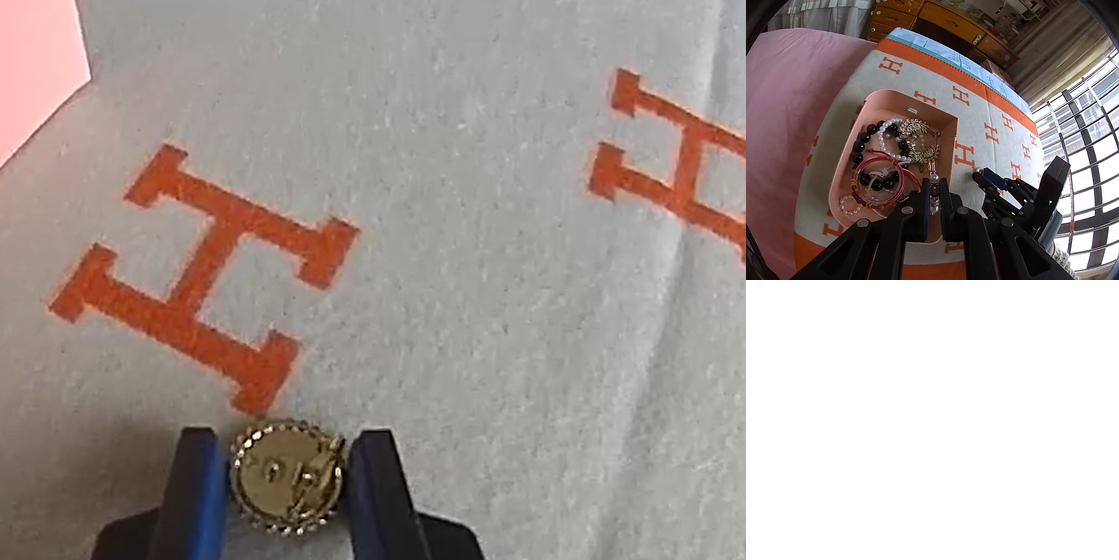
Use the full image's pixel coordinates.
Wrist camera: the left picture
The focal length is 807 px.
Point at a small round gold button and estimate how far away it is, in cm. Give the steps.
Location: (285, 477)
Opposite edges: (278, 534), (292, 420)
Size in pixels = sqrt((292 - 278)^2 + (534 - 420)^2) = 115 px
Physical size: about 1.9 cm
Depth = focal length * physical size / size in pixels = 807 * 1.9 / 115 = 13.3 cm
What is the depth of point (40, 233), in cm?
15.4
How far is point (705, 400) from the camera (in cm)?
13.8
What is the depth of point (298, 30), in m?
0.188
